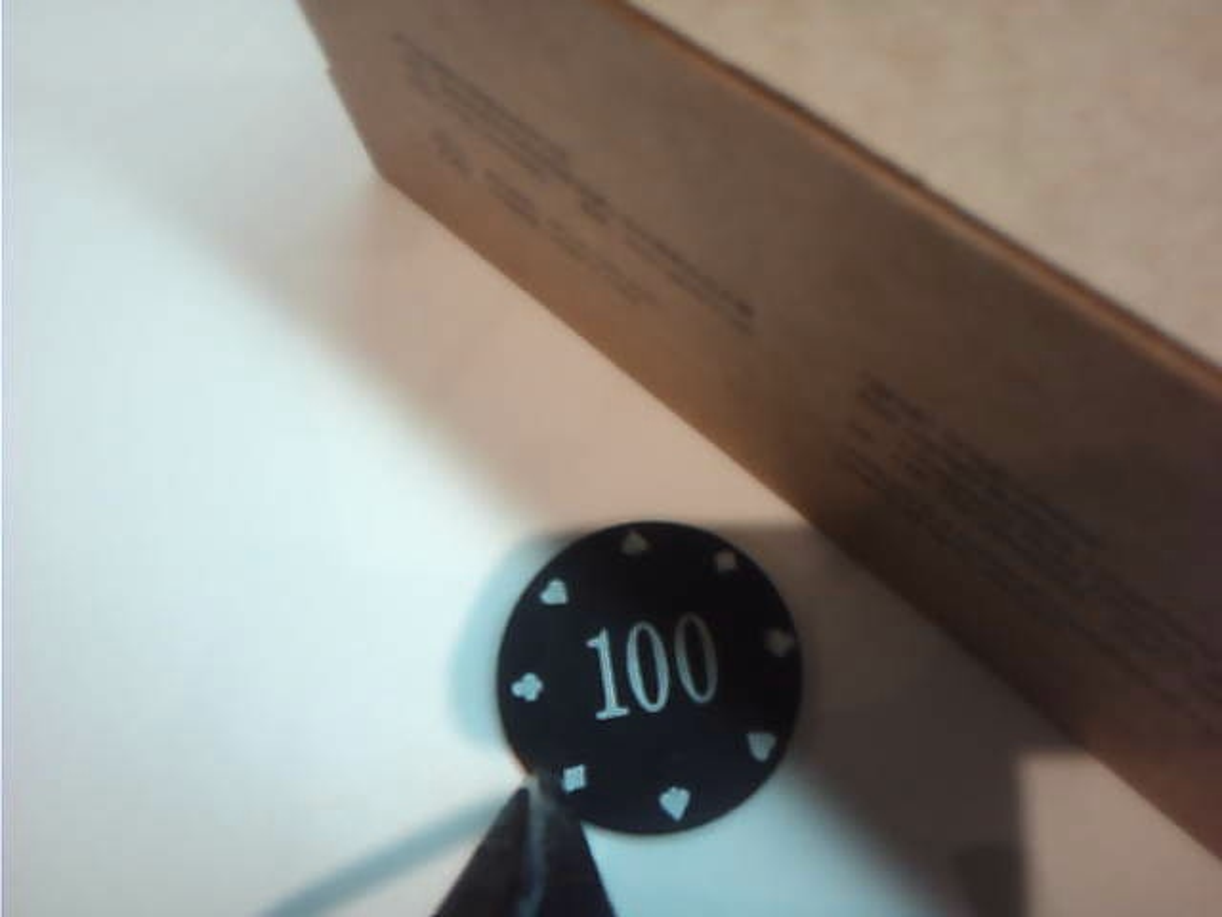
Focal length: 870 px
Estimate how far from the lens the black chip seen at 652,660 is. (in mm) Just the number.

109

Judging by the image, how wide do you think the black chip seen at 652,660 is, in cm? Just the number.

3.7

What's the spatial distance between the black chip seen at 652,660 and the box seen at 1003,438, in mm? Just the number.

56

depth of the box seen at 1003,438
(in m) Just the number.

0.067

